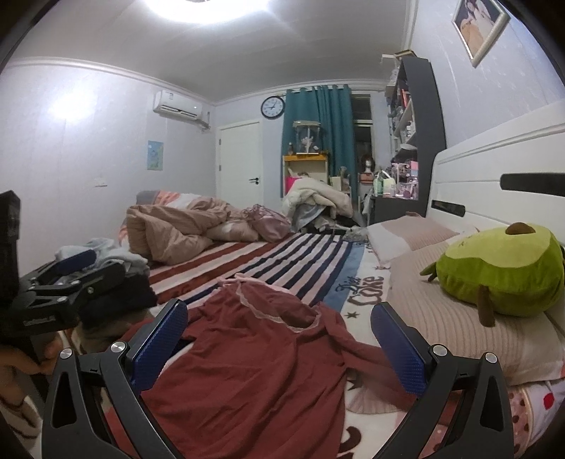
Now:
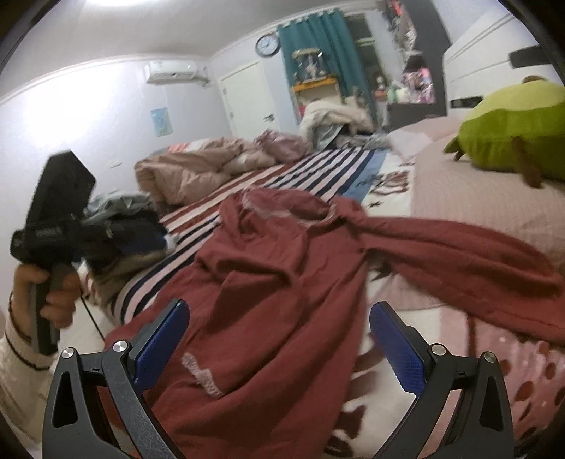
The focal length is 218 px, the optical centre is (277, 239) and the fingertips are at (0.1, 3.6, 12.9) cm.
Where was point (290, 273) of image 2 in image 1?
[283, 380]
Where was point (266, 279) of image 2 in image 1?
[261, 379]
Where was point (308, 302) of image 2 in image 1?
[301, 405]
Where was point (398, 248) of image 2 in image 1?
[373, 371]
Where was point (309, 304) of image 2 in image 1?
[302, 406]
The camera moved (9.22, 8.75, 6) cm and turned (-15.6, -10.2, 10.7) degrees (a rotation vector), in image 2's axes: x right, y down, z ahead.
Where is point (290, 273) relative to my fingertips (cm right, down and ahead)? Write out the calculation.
Match in image 1: (283, 380)
Lens distortion: too large to triangulate
Depth ≈ 25.8 cm
Right of the camera = (x - centre x) × depth / focal length = (290 - 277) × 25.8 / 218 = 1.5 cm
Down from the camera = (y - centre y) × depth / focal length = (273 - 239) × 25.8 / 218 = 4.0 cm
Offset = (right, down, depth) - fingertips = (1.5, 4.0, 25.8) - (0.1, 3.6, 12.9) = (1.4, 0.4, 12.9) cm
Between the fingers? no
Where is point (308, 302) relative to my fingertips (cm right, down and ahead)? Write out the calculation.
Match in image 1: (301, 405)
Lens distortion: too large to triangulate
Depth ≈ 24.1 cm
Right of the camera ≈ 3.5 cm
Down from the camera ≈ 7.1 cm
Offset = (right, down, depth) - fingertips = (3.5, 7.1, 24.1) - (0.1, 3.6, 12.9) = (3.4, 3.5, 11.2) cm
Between the fingers? no
